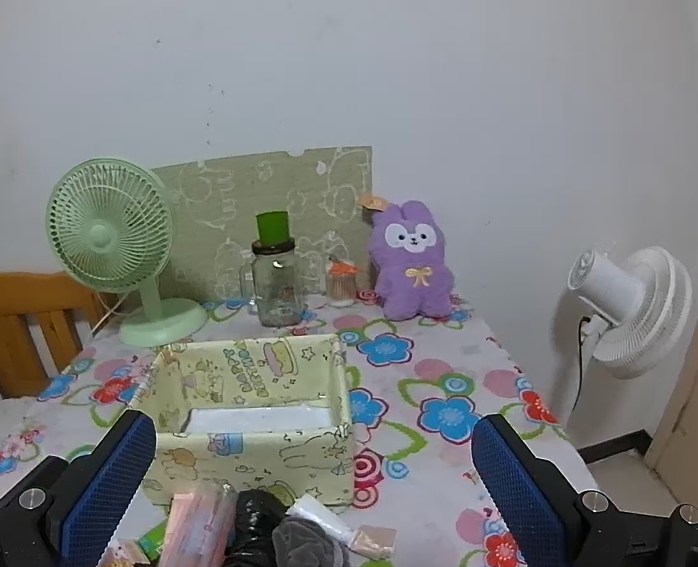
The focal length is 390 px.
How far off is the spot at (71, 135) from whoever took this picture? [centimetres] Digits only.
61.5
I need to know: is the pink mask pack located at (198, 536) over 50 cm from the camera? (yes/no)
No
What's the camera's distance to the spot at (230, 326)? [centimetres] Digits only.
66.0
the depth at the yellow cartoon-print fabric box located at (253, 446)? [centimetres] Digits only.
26.8
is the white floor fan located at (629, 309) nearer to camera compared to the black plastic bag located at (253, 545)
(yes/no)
No
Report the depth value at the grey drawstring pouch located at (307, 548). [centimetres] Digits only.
22.0
